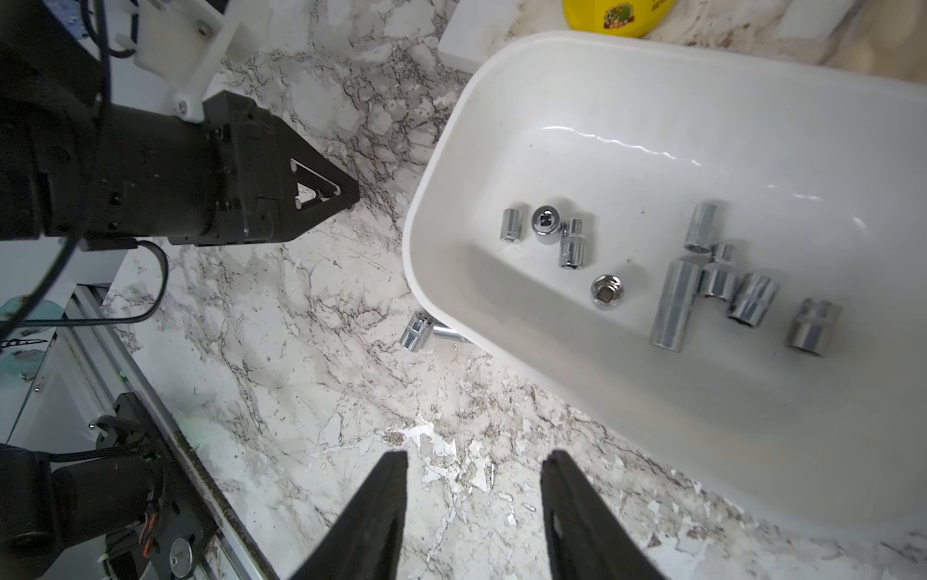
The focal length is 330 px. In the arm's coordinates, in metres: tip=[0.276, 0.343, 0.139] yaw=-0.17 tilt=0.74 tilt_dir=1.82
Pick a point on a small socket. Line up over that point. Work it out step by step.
Small socket: pixel (510, 234)
Spot straight below the gripper: (535, 409)
Gap right in the image ≈ -0.012 m
Gap up in the image ≈ 0.112 m
Image right, in the arm's axes = (cos(yaw), sin(yaw)) = (cos(-0.17), sin(-0.17)) = (0.986, -0.169)
Image up, in the arm's axes = (-sin(yaw), cos(yaw)) = (0.169, 0.986)
Move = gap right × image right + gap up × image up = -0.012 × (0.986, -0.169) + 0.112 × (0.169, 0.986) = (0.007, 0.112) m
New position = tip + move = (0.276, 0.343) + (0.007, 0.112) = (0.283, 0.455) m
Distance to move = √(0.007² + 0.112²) = 0.112 m
Lined up before the move (within 0.02 m)? 0.112 ≥ 0.02, so no
